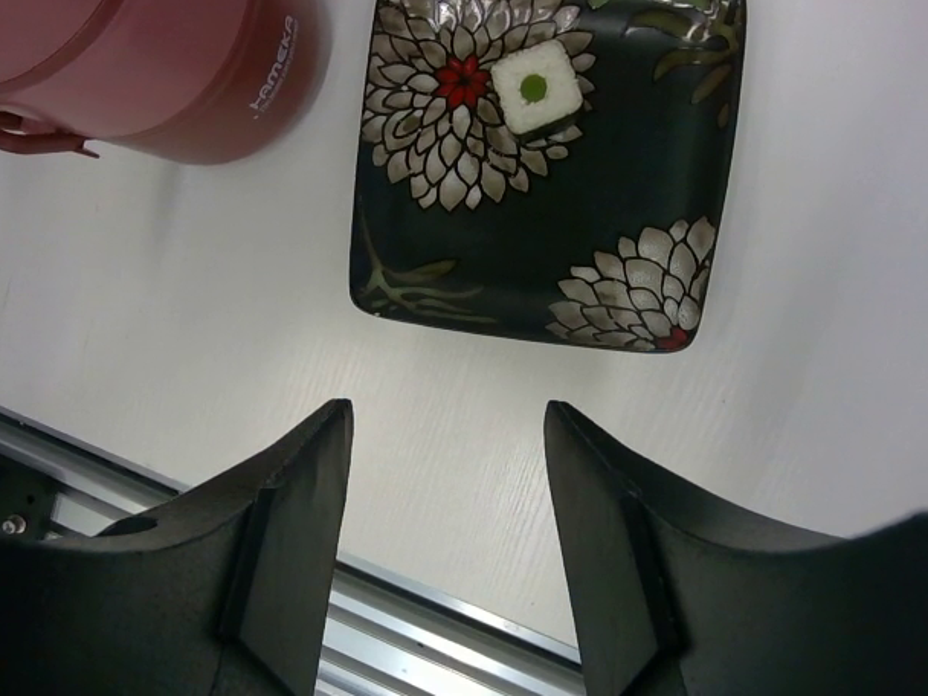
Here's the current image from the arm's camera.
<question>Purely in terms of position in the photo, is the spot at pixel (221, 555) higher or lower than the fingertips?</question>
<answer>lower</answer>
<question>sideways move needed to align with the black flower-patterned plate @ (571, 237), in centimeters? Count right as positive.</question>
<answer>+6.7</answer>
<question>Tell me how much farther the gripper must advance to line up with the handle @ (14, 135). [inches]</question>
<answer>5.8</answer>
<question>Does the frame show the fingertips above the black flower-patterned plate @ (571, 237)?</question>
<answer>no</answer>
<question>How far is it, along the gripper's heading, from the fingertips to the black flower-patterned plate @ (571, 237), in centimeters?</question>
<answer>17.2</answer>
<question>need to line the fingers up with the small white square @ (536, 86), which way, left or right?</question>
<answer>right</answer>
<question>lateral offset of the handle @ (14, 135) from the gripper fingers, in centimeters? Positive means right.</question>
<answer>-18.6</answer>
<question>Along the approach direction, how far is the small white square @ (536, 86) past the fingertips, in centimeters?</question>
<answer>21.2</answer>
